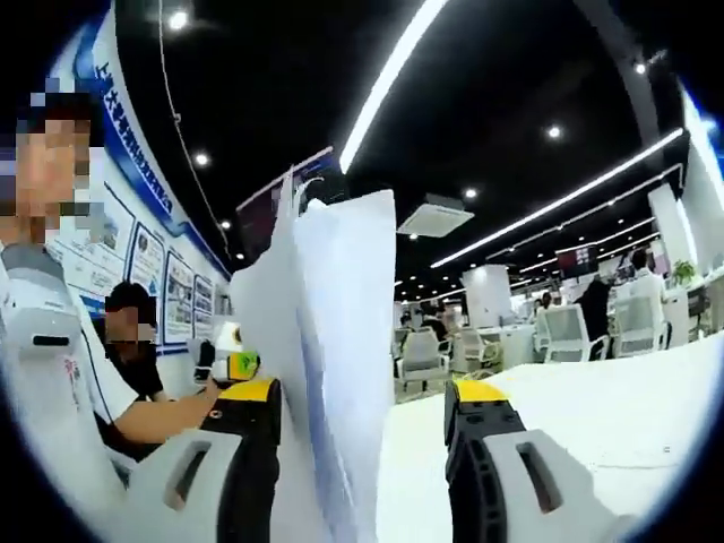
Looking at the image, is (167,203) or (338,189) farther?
(167,203)

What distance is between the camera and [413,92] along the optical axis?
171.3 centimetres

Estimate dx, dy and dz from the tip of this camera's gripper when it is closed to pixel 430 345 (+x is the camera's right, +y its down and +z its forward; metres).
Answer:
(0.888, 0.883, 2.845)

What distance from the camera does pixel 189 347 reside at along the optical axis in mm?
2369

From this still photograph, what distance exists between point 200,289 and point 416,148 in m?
3.857

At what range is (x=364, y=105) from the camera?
1499 millimetres

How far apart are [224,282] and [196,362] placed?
3.118 m

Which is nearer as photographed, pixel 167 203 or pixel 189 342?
pixel 167 203

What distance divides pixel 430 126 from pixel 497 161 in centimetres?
118.1

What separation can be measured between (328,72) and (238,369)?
2199 millimetres

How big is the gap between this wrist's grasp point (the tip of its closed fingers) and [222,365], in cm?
19.7

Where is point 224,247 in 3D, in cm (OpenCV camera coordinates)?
(-301.1, -60.4, 456.7)

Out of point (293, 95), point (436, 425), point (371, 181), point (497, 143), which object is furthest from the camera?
point (371, 181)

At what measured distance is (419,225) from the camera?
11.563 feet

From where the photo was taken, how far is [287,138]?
218.1 centimetres

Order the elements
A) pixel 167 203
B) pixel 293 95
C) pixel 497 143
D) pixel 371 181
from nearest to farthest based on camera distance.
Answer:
pixel 293 95 < pixel 167 203 < pixel 497 143 < pixel 371 181

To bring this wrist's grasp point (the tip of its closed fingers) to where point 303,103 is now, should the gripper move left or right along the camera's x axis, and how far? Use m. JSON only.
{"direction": "left", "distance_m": 0.560}

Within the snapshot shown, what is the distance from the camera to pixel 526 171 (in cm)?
269.4

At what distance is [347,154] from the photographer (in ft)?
6.708

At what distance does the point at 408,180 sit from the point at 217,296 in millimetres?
4302

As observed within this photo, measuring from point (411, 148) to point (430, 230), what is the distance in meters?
1.541

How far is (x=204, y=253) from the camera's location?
3.544 m

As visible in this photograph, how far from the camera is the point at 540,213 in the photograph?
3195 mm

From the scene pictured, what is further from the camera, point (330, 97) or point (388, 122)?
point (388, 122)

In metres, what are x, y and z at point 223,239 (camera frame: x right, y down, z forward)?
(-2.829, -0.724, 4.231)

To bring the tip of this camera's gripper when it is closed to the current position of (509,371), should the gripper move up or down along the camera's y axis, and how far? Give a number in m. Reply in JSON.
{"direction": "down", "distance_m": 0.334}

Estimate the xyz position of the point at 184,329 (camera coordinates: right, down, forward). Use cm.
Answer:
(-243.7, 75.5, 254.6)
